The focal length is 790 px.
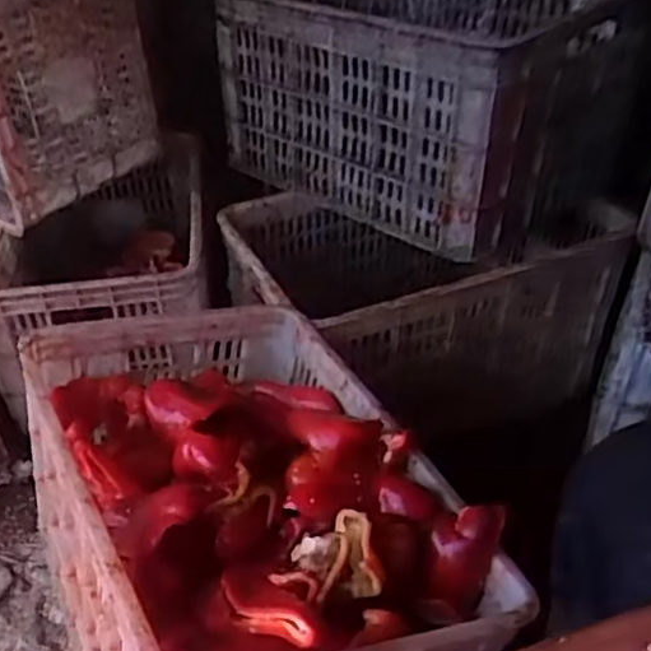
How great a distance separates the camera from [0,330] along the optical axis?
1.141 m

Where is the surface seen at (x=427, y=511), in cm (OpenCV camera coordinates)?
(9.6, 17.9, 76.1)

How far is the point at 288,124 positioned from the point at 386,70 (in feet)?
0.789

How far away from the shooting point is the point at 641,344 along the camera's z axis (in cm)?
98.9

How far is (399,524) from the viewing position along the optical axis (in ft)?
2.448

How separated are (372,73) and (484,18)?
33.7cm

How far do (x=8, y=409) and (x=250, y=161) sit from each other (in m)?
0.574

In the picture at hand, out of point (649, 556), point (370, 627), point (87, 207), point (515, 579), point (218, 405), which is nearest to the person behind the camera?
point (649, 556)

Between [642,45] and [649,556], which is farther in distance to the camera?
[642,45]

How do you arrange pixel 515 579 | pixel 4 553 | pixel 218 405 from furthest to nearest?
pixel 4 553, pixel 218 405, pixel 515 579

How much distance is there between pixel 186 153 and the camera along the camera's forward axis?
1553 millimetres

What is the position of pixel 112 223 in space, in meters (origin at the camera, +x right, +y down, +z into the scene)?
(-0.432, -0.203, 1.606)

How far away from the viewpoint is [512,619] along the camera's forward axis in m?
0.669

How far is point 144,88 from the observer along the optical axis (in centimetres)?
135.3

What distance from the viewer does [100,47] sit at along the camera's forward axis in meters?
1.255

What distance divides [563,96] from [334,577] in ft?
2.304

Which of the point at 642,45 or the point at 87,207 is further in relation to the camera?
the point at 87,207

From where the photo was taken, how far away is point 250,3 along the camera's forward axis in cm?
120.2

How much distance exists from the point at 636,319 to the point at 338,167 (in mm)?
457

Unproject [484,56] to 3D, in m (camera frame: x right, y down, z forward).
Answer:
(0.167, -0.287, 0.967)

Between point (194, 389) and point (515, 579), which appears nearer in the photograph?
point (515, 579)

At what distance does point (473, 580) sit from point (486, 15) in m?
0.926

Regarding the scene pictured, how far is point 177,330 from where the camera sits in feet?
3.223
